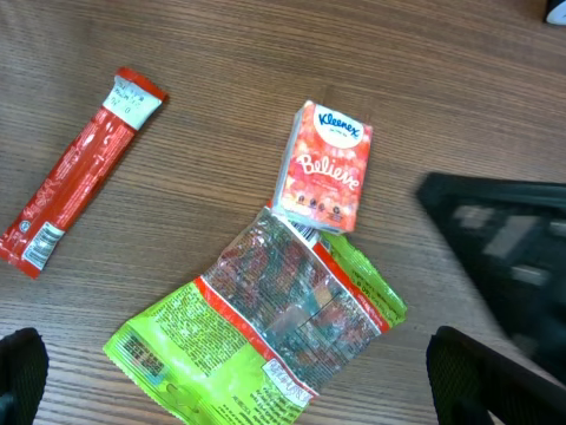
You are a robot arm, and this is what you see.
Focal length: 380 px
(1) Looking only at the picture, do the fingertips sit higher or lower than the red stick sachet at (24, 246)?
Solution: lower
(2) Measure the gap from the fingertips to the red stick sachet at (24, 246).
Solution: 8.3 inches
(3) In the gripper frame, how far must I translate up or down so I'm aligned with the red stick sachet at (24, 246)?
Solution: down by 2.3 inches
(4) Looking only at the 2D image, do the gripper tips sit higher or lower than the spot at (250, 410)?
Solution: higher
